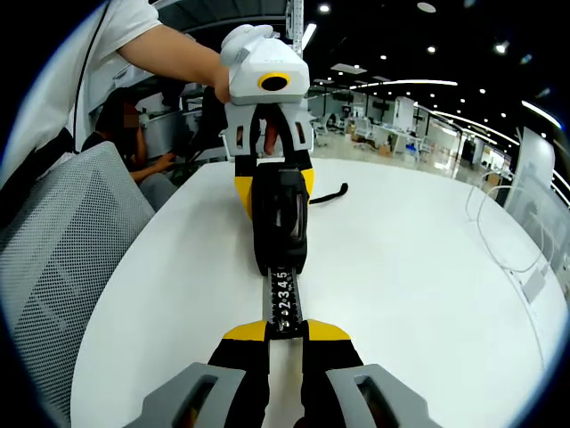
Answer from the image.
Prompt: Which has the larger distance to the camera, point (258,274) or the case @ (280,214)?
[A] the case @ (280,214) [B] point (258,274)
Response: [B]

Prompt: how far away is point (196,174) from the camera in this shot
[A] 56.8 cm [B] 79.7 cm [C] 40.4 cm
Response: [C]

Prompt: How far into the scene is point (171,290), counting from the camera?
[A] 9.6 cm [B] 14.5 cm [C] 21.9 cm
Response: [B]

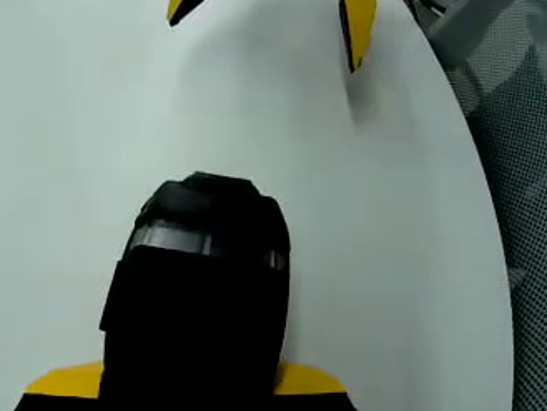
Prompt: Which has the larger distance to the camera, the black tape measure @ (198,298) or point (398,363)?
[A] the black tape measure @ (198,298) [B] point (398,363)
Response: [B]

Prompt: how far away is point (5,353) from the camera in this shot
[A] 12.2 cm [B] 7.6 cm [C] 4.7 cm
Response: [A]

Prompt: How far into the scene is point (4,403), counting from the camera?
[A] 11.0 cm [B] 5.7 cm
Response: [A]

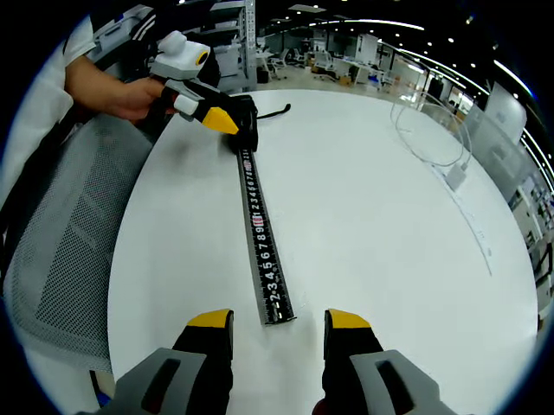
Prompt: Which has the larger distance to the camera, point (134,135) or point (298,251)?
[A] point (298,251) [B] point (134,135)
Response: [B]

Prompt: how far away is point (314,86) from the camera in this shot
[A] 146.3 cm [B] 1019.2 cm [C] 533.7 cm [D] 279.5 cm
Response: [D]

Prompt: How far into the scene is point (197,86), counting from the camera?
[A] 21.3 cm [B] 13.1 cm
Response: [A]

